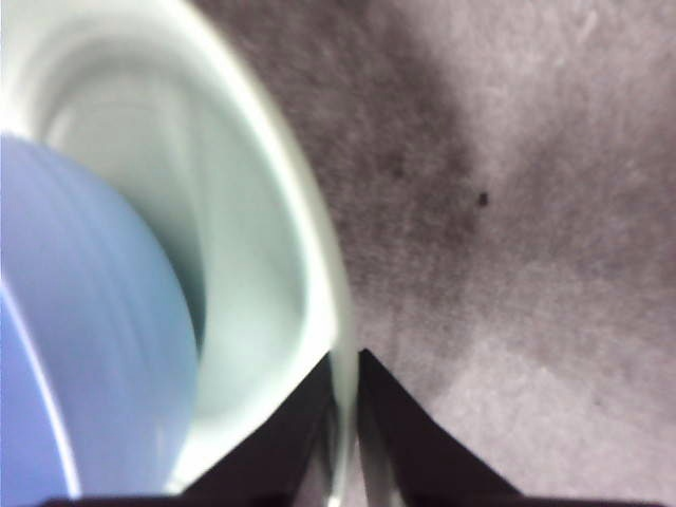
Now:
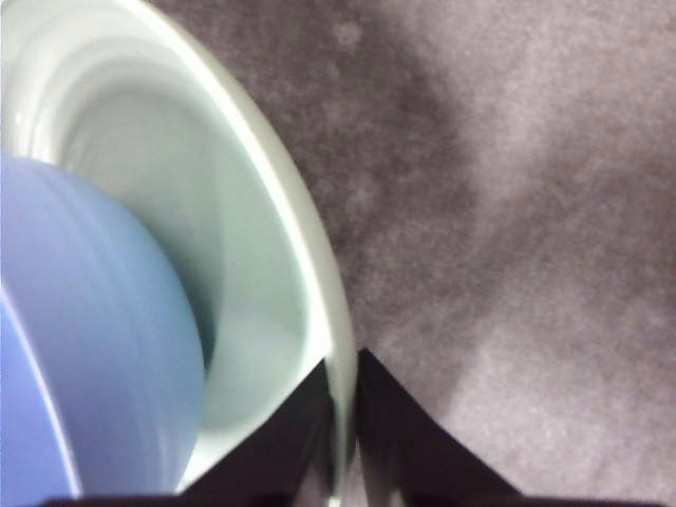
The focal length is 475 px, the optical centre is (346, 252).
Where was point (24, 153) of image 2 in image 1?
out of view
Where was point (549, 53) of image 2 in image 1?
out of view
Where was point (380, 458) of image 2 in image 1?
on the gripper
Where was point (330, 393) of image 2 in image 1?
on the gripper
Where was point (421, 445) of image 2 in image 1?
on the gripper
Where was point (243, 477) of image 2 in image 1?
on the gripper
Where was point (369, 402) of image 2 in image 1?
on the gripper
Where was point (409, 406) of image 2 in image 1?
on the gripper
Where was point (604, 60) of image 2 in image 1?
out of view
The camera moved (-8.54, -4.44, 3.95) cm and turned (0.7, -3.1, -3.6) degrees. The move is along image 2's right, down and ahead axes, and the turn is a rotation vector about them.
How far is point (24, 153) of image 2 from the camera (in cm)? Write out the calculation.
Match in image 1: out of view, so can't triangulate
Estimated depth ≈ 16.5 cm
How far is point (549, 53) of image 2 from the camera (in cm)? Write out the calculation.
Match in image 1: out of view, so can't triangulate
Estimated depth ≈ 11.1 cm
